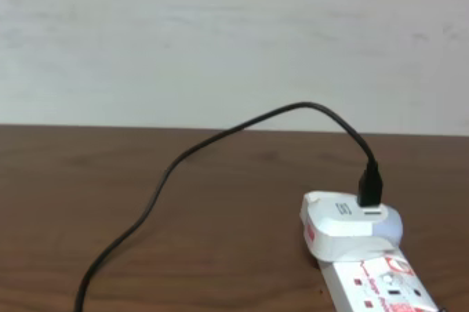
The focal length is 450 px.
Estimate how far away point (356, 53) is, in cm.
56.6
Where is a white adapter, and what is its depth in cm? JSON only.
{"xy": [385, 305], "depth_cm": 30.2}
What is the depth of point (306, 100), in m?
0.598
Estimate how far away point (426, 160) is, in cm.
55.1
